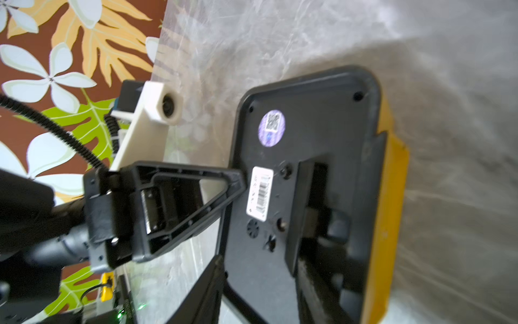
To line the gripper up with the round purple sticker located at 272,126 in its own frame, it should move 0.4 in to the right and 2.0 in up.
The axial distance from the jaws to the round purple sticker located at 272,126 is 2.4 in.
